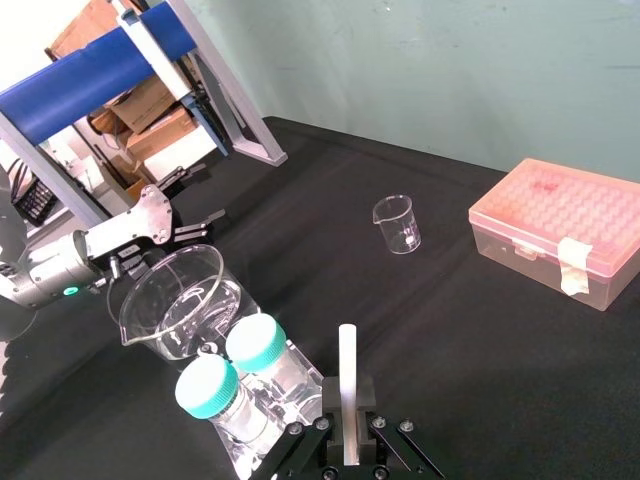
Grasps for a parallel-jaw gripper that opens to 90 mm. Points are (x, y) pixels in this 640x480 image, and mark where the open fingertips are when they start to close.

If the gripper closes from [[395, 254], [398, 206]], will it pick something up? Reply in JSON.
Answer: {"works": true}

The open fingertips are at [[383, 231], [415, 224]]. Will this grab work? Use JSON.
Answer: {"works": false, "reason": "too_narrow"}

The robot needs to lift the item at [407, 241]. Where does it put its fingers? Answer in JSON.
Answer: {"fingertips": [[369, 239], [428, 218]]}

